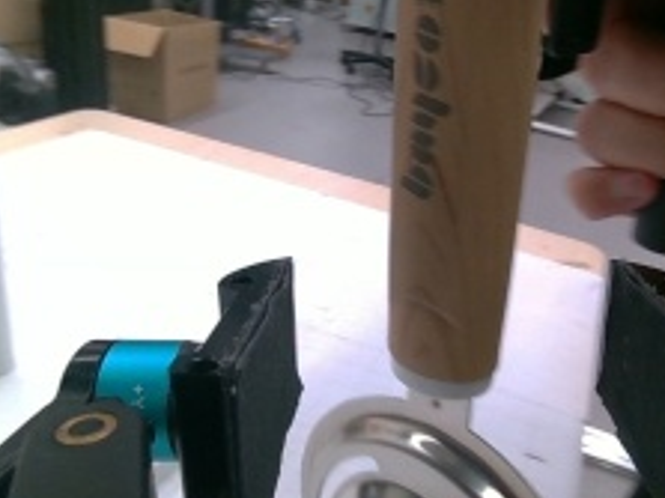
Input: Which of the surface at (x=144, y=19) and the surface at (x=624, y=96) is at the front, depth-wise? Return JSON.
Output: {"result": "surface at (x=624, y=96)"}
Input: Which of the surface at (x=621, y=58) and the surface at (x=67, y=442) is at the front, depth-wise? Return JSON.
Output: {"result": "surface at (x=67, y=442)"}
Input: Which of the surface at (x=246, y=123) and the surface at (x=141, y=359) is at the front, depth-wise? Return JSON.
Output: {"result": "surface at (x=141, y=359)"}
